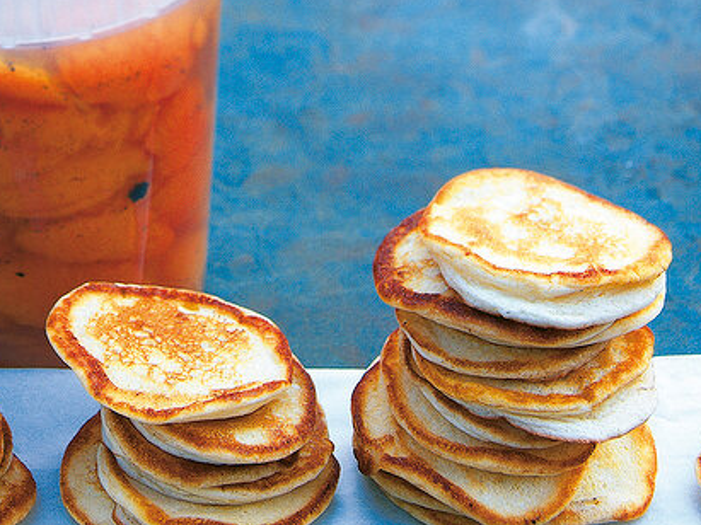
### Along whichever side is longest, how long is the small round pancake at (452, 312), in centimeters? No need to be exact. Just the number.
6

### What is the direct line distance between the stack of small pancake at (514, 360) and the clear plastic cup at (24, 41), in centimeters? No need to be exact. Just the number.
14

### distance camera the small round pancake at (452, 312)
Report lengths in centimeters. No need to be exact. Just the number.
55

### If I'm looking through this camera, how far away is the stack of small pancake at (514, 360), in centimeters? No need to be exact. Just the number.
54

